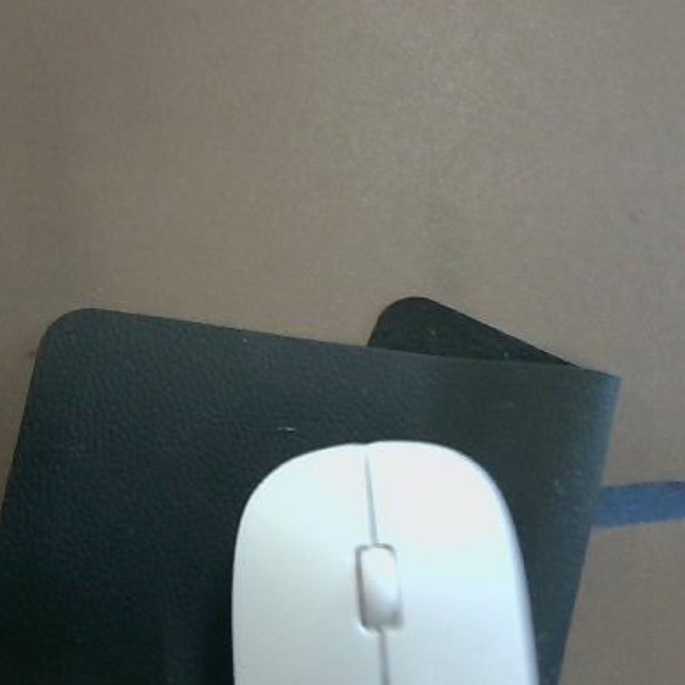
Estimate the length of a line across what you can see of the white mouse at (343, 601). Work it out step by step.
True span ≈ 6.3 cm
Edges: (233, 601), (528, 601)
Span in pixels = 528 - 233 = 295 px
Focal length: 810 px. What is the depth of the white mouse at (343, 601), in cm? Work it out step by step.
Depth = focal length * true span / span in pixels = 810 * 6.3 / 295 = 17.3 cm
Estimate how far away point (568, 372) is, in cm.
20.3
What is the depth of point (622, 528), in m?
0.202
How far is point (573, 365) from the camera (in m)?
0.209
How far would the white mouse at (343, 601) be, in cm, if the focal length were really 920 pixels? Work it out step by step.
Depth = focal length * true span / span in pixels = 920 * 6.3 / 295 = 19.6 cm
